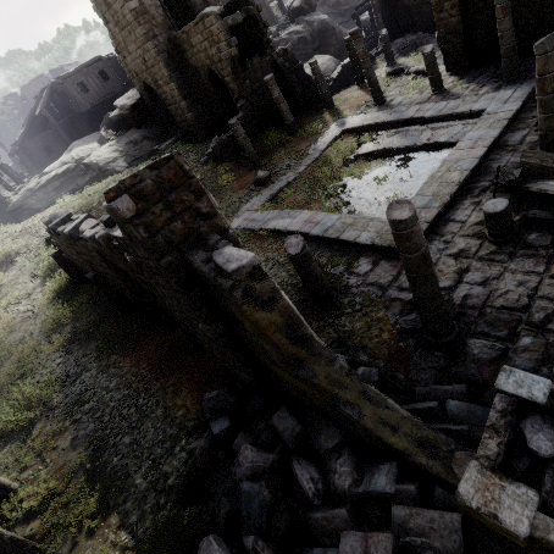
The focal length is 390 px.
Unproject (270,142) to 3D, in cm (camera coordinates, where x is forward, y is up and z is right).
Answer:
(2246, 779, -34)

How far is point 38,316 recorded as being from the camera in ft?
58.7

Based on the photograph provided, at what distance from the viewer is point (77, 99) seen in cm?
3560

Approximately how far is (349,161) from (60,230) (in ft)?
40.8

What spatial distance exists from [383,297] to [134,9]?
923 inches

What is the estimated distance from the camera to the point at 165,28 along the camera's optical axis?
2419 centimetres

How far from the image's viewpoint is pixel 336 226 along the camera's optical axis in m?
13.1

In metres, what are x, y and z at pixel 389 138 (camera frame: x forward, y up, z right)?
(18.08, 6.53, 5.34)

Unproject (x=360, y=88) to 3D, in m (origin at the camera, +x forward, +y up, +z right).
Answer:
(25.35, 12.42, 5.55)

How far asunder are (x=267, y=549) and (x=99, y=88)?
4097 cm

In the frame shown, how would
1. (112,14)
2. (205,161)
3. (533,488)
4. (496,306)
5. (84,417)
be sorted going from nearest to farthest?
(533,488)
(496,306)
(84,417)
(205,161)
(112,14)

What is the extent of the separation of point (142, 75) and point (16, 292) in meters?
16.8

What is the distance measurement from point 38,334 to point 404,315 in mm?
14698

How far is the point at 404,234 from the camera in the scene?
21.9 ft

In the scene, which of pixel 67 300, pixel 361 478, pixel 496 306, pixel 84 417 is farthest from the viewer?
pixel 67 300

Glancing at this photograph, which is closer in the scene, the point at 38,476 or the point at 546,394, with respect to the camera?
the point at 546,394

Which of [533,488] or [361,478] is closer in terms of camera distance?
[533,488]

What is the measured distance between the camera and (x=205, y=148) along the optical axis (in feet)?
80.4

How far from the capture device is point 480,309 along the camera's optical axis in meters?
8.39

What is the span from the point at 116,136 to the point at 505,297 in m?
31.0

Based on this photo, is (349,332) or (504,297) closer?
(504,297)

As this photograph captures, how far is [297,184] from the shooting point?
18.4m

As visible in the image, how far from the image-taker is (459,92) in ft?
58.5
